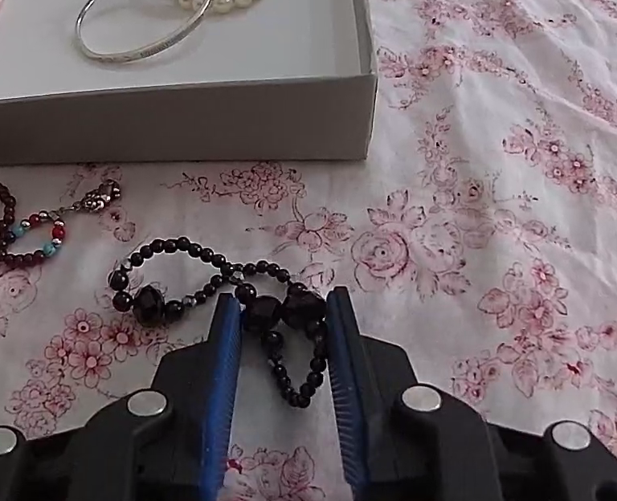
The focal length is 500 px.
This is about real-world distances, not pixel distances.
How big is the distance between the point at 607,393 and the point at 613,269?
4.1 cm

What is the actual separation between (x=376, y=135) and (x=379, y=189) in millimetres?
24

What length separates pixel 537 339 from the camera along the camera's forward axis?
12.5cm

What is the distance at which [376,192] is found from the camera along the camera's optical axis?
15.4cm

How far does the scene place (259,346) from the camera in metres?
0.127

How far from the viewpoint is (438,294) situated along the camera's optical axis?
13.5cm

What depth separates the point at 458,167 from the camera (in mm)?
158

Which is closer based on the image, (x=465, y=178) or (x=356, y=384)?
(x=356, y=384)

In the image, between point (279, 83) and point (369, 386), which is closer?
point (369, 386)

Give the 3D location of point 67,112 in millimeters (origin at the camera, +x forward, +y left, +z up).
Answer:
(136, 74, 41)

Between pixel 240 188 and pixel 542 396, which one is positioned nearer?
pixel 542 396

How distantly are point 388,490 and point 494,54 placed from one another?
7.34 inches

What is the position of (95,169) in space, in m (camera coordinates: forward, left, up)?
(0.160, 0.074, 0.027)

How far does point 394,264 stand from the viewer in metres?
0.140

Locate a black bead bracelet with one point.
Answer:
[165,281]

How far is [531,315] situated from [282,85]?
0.095m

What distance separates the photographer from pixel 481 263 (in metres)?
0.139

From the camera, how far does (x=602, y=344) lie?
0.405 ft
